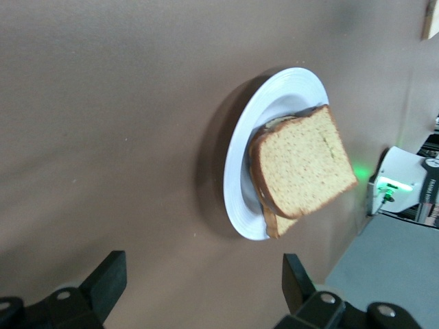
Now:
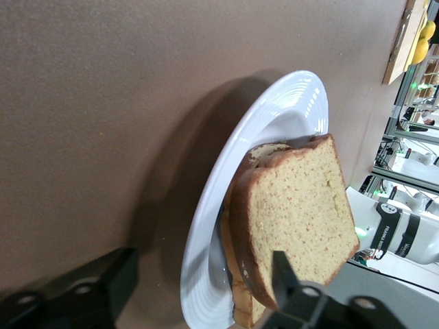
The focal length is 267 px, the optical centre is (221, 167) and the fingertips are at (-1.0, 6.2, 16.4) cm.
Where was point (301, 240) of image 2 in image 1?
[300, 176]
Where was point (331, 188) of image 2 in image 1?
[327, 142]
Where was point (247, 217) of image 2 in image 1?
[259, 162]
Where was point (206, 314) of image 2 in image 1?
[245, 225]
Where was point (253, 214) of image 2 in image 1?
[263, 160]
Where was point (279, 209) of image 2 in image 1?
[281, 157]
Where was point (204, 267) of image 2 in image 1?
[238, 192]
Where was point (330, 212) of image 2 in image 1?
[326, 159]
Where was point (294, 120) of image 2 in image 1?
[295, 99]
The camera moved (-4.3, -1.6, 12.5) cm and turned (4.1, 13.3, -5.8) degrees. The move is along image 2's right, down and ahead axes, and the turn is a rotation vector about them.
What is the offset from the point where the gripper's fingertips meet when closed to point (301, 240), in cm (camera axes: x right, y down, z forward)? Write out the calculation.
In image 1: (300, 176)
Lens distortion: small
Without the rotation = (300, 176) rotated by (-4.1, -13.3, 5.8) degrees = (234, 199)
Disparity in x = 234 - 301 = -67 px
Pixels from centre = 234 - 221 = 13 px
Depth = (focal length * move right - pixels from centre * move ahead) / disparity = (267 * (-4.3) - 13 * 12.5) / (-67) = (-1148.1 - 162.5) / (-67) = -1310.6 / (-67) = 19.6 cm
Right of the camera = (x - centre x) * depth / focal length = (301 - 221) * 19.6 / 267 = 5.9 cm
Down from the camera = (y - centre y) * depth / focal length = (240 - 167) * 19.6 / 267 = 5.4 cm
Offset = (right, down, depth) - fingertips = (5.9, 5.4, 19.6) - (-1.0, 6.2, 16.4) = (6.9, -0.8, 3.2) cm
If I closed now, would that point be between the fingertips? no
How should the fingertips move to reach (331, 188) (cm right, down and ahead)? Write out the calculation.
In image 1: (327, 142)
Lens distortion: small
Without the rotation = (327, 142) rotated by (-4.1, -13.3, 5.8) degrees = (261, 169)
Disparity in x = 261 - 331 = -70 px
Pixels from centre = 261 - 221 = 40 px
Depth = (focal length * move right - pixels from centre * move ahead) / disparity = (267 * (-4.3) - 40 * 12.5) / (-70) = (-1148.1 - 500) / (-70) = -1648.1 / (-70) = 23.5 cm
Right of the camera = (x - centre x) * depth / focal length = (331 - 221) * 23.5 / 267 = 9.7 cm
Down from the camera = (y - centre y) * depth / focal length = (188 - 167) * 23.5 / 267 = 1.8 cm
Offset = (right, down, depth) - fingertips = (9.7, 1.8, 23.5) - (-1.0, 6.2, 16.4) = (10.7, -4.4, 7.1) cm
If I closed now, would that point be between the fingertips? no
